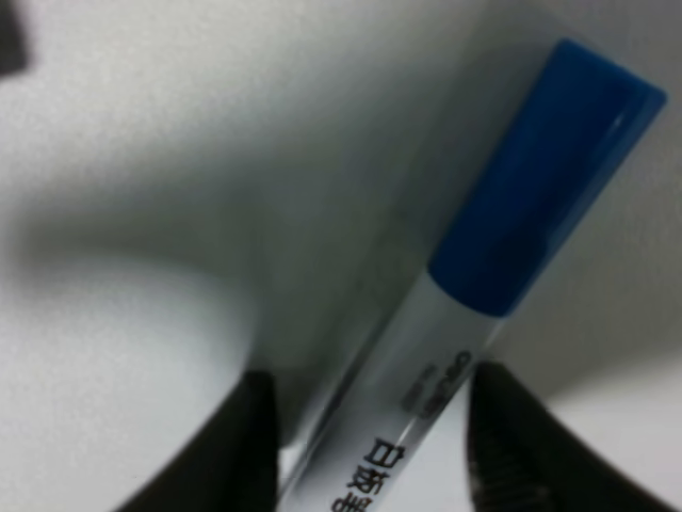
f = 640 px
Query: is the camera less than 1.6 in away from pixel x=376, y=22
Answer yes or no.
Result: no
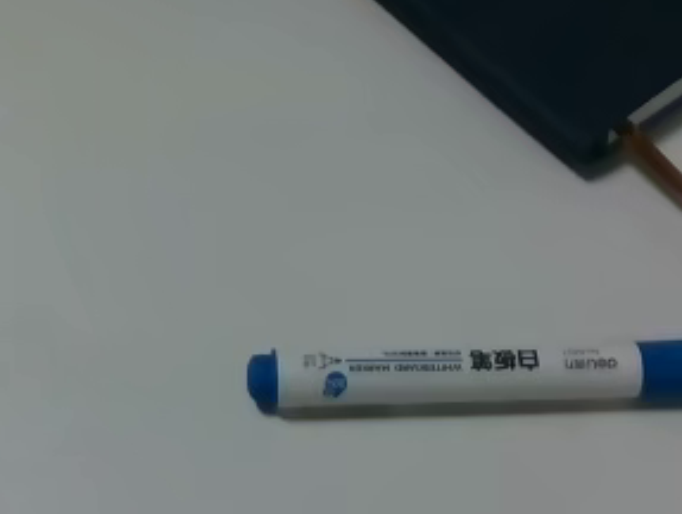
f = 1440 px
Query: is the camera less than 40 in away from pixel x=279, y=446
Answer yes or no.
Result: yes
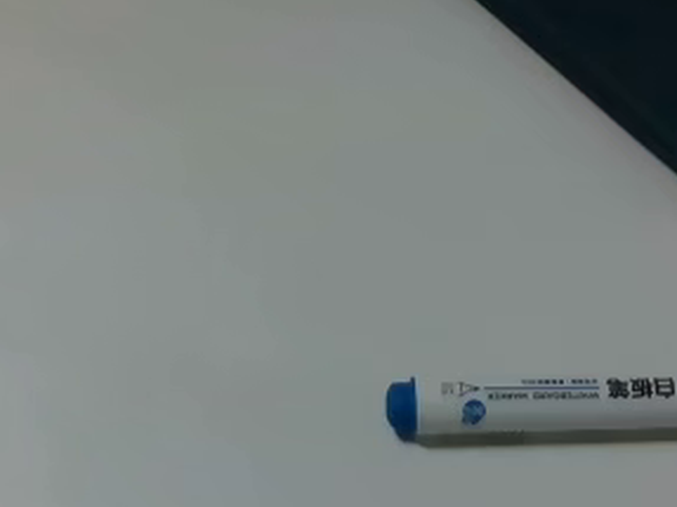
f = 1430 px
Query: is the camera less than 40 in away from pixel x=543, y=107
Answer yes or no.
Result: yes
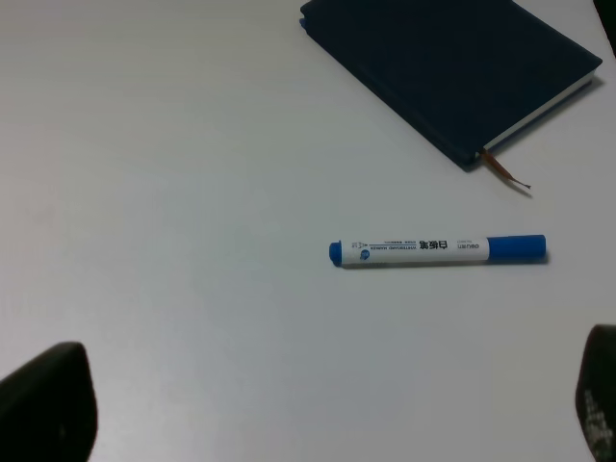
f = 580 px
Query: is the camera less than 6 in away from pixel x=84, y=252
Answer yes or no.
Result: no
